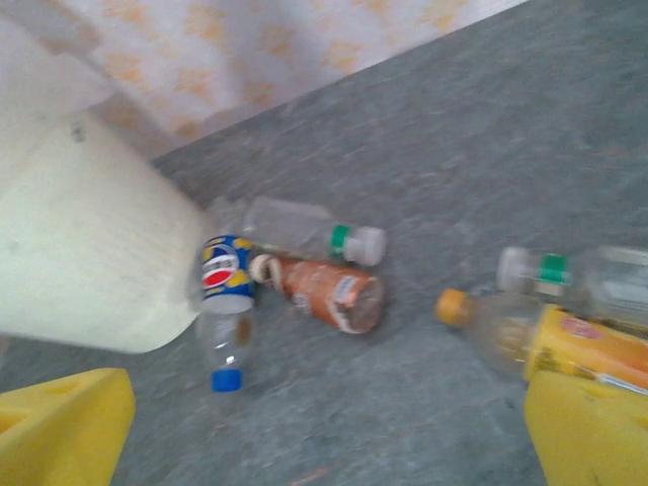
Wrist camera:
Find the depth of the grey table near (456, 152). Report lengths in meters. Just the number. 0.456
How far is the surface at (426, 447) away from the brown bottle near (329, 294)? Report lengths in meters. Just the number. 0.156
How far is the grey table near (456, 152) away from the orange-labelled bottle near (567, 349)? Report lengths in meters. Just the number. 0.254
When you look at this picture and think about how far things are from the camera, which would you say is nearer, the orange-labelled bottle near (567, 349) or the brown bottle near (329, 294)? orange-labelled bottle
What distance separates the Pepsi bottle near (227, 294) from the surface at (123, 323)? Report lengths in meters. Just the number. 0.118
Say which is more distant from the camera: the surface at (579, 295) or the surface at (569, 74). surface at (569, 74)
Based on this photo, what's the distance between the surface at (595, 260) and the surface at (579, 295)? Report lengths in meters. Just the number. 0.030
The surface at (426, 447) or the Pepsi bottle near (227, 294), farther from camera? Pepsi bottle near (227, 294)
